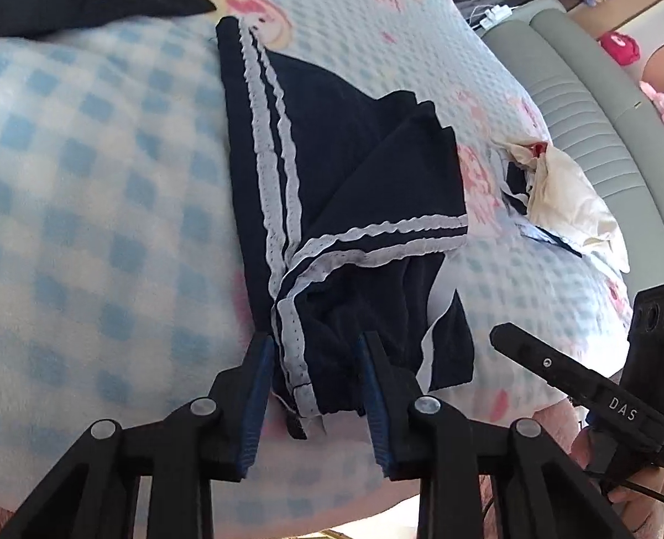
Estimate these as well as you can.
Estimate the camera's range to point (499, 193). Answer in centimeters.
49.0 centimeters
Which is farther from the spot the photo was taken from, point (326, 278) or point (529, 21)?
Point (529, 21)
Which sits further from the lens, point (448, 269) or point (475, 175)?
Point (475, 175)
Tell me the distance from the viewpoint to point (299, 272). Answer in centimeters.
15.2 centimeters
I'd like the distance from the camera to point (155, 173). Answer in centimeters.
12.9 centimeters
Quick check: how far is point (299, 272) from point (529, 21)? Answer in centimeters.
175.6 centimeters
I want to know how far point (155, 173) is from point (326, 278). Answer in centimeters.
9.3 centimeters
